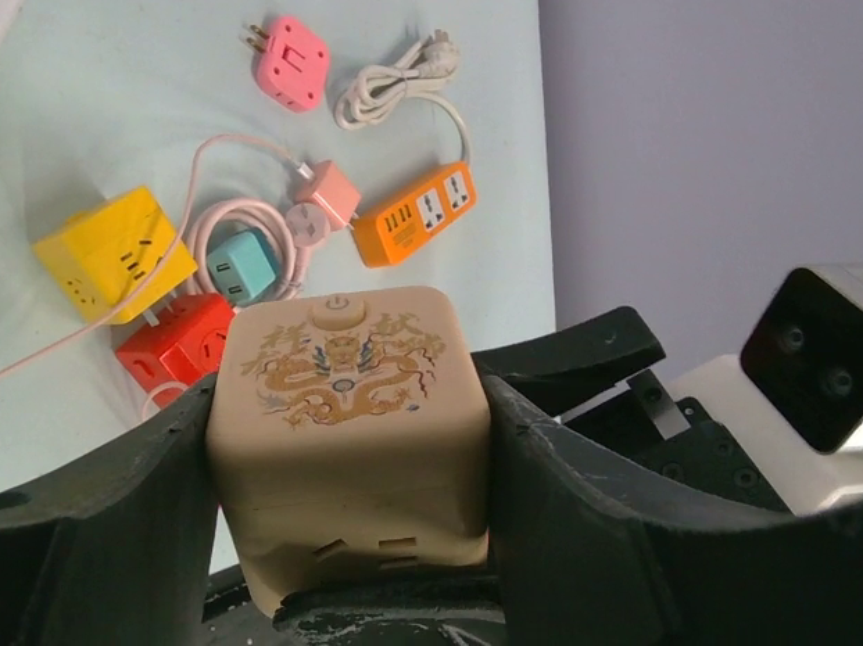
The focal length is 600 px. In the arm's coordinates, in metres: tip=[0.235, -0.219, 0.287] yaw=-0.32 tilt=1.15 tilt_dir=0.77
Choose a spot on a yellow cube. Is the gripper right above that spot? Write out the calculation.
Yellow cube: at (100, 254)
Where the gripper would land: (18, 373)
Offset right in the picture ≈ 0.022 m
Offset up in the picture ≈ 0.064 m
Picture right, in the arm's axes = (cos(yaw), sin(yaw)) = (cos(-0.32), sin(-0.32)) = (0.949, -0.315)
Picture up, in the arm's axes = (-sin(yaw), cos(yaw)) = (0.315, 0.949)
Move = offset right * picture right + offset up * picture up = 0.022 * (0.949, -0.315) + 0.064 * (0.315, 0.949) = (0.041, 0.054) m
Target = tip + move = (0.235, -0.219) + (0.041, 0.054) = (0.276, -0.165) m
Length of the move = sqrt(0.041^2 + 0.054^2) = 0.068 m
Lined up (within 0.02 m)? 0.068 >= 0.02, so no
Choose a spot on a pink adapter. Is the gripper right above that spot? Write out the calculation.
Pink adapter: at (296, 56)
Where the gripper would land: (18, 373)
Offset right in the picture ≈ 0.186 m
Offset up in the picture ≈ 0.249 m
Picture right, in the arm's axes = (cos(yaw), sin(yaw)) = (cos(-0.32), sin(-0.32)) = (0.949, -0.315)
Picture up, in the arm's axes = (-sin(yaw), cos(yaw)) = (0.315, 0.949)
Move = offset right * picture right + offset up * picture up = 0.186 * (0.949, -0.315) + 0.249 * (0.315, 0.949) = (0.255, 0.178) m
Target = tip + move = (0.235, -0.219) + (0.255, 0.178) = (0.490, -0.041) m
Length of the move = sqrt(0.255^2 + 0.178^2) = 0.311 m
Lined up (within 0.02 m)? 0.311 >= 0.02, so no
